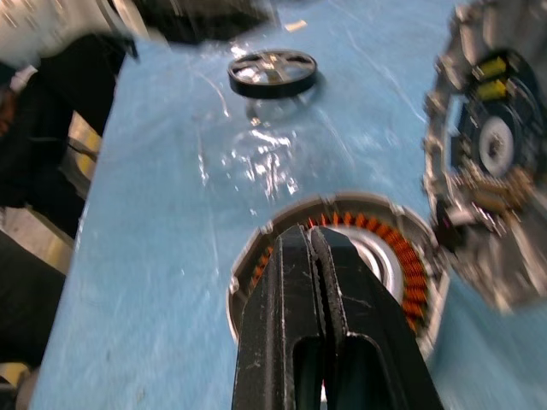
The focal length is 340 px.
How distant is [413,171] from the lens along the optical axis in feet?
0.685

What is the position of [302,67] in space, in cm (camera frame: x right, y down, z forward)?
(3.0, -13.0, 31.2)

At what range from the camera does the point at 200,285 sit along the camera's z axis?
21.0 cm

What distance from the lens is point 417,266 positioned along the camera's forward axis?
0.137m

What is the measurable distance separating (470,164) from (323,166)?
128mm

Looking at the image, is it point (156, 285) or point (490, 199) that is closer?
point (490, 199)

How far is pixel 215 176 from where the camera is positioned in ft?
0.907

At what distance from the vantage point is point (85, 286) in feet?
0.812

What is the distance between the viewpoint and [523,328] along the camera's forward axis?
0.137 meters

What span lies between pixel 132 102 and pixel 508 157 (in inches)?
17.57

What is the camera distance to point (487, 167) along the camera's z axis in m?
0.107

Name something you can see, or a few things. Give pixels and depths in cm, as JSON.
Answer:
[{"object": "spoked rotor", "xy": [272, 72], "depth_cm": 31.4}]

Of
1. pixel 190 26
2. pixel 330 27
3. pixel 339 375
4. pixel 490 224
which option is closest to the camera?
pixel 339 375

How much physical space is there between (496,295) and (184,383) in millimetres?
149

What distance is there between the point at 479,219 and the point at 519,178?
19 millimetres

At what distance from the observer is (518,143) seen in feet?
0.305

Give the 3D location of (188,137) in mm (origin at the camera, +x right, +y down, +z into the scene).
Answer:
(-80, -69, 333)

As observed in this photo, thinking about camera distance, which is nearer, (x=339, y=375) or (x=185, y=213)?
(x=339, y=375)
